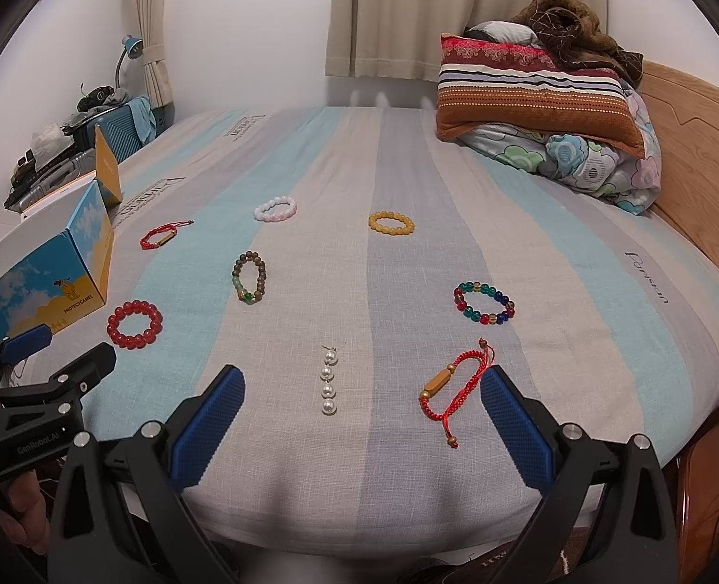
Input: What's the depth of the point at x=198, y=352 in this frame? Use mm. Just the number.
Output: 239
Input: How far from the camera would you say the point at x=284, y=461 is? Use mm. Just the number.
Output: 177
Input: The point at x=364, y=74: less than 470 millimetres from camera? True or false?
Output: False
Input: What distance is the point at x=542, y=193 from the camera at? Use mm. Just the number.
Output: 575
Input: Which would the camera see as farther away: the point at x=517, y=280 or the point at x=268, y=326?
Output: point at x=517, y=280
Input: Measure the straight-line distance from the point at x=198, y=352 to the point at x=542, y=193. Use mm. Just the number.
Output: 743
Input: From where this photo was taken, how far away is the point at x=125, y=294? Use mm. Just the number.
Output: 286
